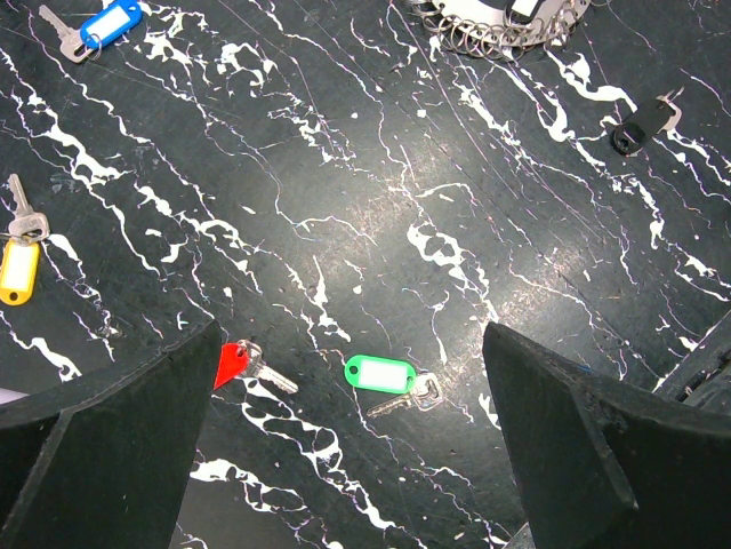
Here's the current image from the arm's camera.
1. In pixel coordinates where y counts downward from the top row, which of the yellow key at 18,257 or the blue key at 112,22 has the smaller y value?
The blue key.
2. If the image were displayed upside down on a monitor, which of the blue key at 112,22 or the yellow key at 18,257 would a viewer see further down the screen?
The blue key.
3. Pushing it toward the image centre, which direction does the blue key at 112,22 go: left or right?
Right.
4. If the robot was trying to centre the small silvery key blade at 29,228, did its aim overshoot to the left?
No.
